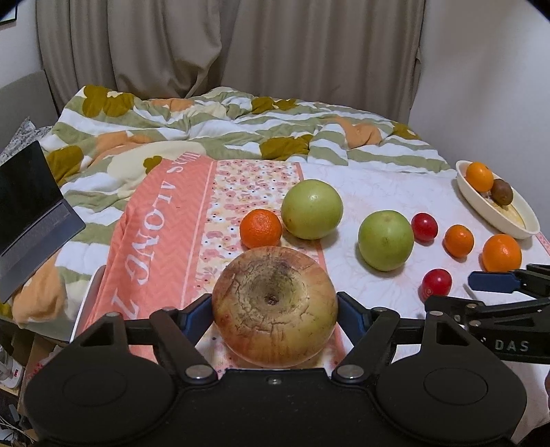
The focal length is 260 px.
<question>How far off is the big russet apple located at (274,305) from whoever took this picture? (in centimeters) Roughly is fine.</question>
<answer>roughly 12 centimeters</answer>
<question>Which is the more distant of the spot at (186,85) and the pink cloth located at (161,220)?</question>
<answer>the spot at (186,85)</answer>
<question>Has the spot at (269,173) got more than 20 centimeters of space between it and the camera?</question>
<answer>yes</answer>
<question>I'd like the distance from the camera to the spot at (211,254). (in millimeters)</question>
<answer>roughly 215 millimeters</answer>
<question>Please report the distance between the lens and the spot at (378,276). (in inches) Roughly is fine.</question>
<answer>roughly 8 inches</answer>
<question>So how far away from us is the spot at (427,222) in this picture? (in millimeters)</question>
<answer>roughly 239 millimeters</answer>
